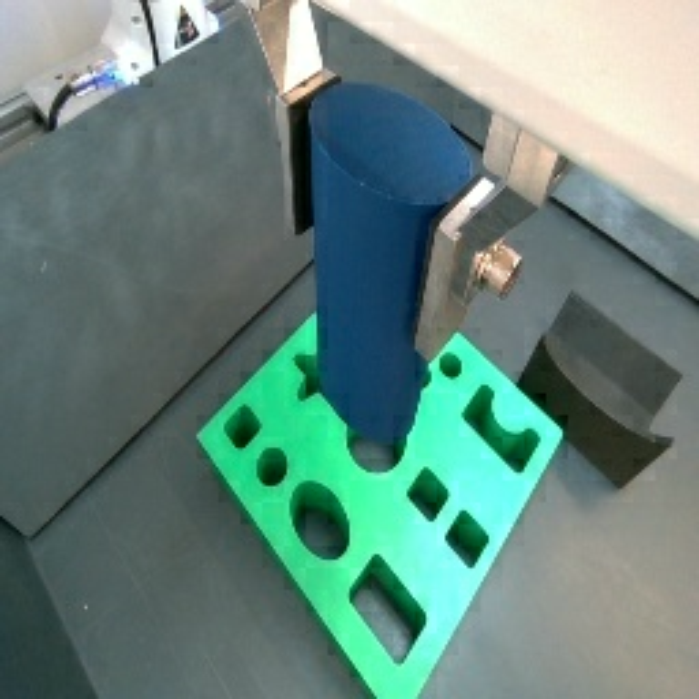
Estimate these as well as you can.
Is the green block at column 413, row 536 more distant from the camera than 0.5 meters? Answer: no
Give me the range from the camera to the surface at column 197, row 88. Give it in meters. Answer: I'd say 0.414 meters.
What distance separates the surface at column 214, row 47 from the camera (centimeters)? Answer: Depth: 41.4 centimeters.
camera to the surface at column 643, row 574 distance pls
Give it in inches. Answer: Estimated at 14.7 inches.
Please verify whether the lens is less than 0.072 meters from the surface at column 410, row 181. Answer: no
